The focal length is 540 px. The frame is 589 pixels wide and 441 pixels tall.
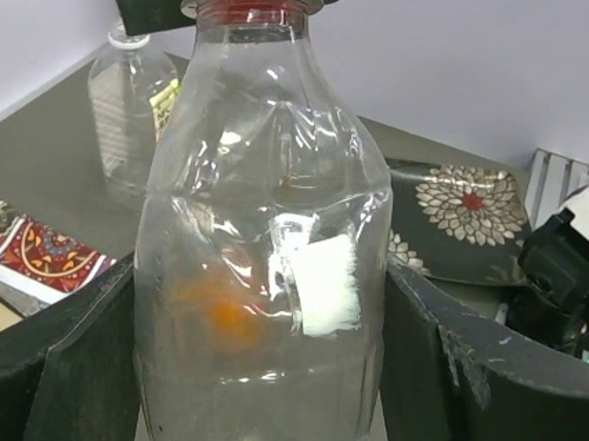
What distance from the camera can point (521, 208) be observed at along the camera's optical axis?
0.69 m

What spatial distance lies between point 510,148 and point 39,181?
0.67 meters

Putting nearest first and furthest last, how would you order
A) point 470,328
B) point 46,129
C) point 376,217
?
point 470,328
point 376,217
point 46,129

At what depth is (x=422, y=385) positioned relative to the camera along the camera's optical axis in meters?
0.10

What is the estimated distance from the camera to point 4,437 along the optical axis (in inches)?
2.57

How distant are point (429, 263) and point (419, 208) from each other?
9.1 centimetres

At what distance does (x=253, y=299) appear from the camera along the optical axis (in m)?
0.10

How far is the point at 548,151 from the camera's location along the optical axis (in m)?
0.80

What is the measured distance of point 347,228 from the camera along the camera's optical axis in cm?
10.8

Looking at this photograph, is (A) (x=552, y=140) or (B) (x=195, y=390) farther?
(A) (x=552, y=140)

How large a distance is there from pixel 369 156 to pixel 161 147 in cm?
4.4

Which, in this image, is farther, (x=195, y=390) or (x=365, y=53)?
(x=365, y=53)

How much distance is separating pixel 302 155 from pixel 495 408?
0.06m

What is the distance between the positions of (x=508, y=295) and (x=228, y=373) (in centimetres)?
57.1

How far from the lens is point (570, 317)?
51.0 cm

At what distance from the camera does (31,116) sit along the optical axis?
2.505 ft

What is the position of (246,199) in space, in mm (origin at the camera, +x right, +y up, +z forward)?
(-9, 4, 101)

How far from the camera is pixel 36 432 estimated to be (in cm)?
7.4

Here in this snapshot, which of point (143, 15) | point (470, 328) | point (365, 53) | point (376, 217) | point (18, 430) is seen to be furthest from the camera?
point (365, 53)

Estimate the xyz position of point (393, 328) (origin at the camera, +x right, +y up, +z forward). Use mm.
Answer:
(22, -24, 122)

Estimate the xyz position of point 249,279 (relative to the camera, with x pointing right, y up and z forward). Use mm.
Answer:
(-8, -11, 101)

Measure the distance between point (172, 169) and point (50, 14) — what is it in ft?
2.78

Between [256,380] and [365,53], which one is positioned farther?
[365,53]
